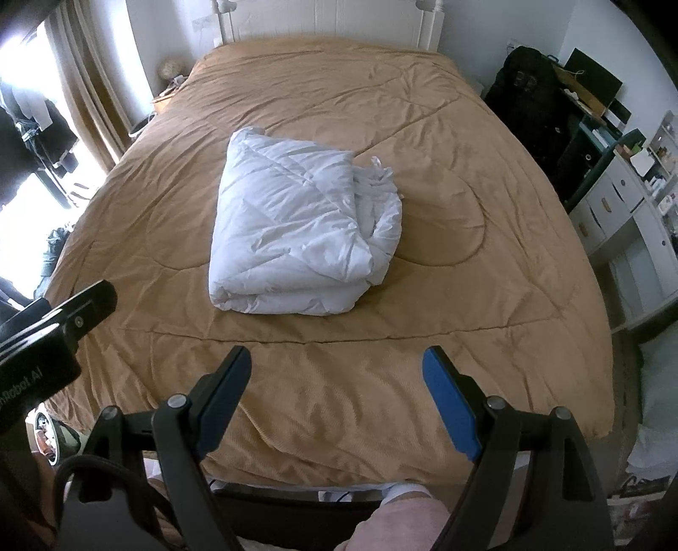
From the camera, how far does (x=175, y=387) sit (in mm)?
222

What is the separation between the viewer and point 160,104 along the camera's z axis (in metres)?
0.916

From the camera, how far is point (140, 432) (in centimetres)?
6.1
